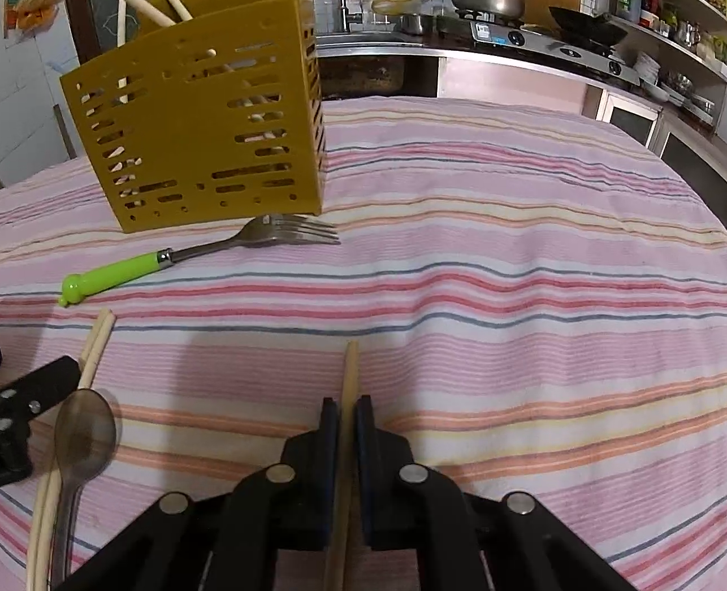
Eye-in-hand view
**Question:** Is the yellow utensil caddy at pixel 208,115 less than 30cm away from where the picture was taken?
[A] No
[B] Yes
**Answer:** B

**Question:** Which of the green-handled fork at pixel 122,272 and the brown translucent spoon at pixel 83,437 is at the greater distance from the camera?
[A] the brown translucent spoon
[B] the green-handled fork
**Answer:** B

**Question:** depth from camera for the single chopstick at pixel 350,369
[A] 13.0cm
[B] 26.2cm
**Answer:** A

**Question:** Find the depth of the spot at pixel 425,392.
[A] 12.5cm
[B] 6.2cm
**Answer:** A

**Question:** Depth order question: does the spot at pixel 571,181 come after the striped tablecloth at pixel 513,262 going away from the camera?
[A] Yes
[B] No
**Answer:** A

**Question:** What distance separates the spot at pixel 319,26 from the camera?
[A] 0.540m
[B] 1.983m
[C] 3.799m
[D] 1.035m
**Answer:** D

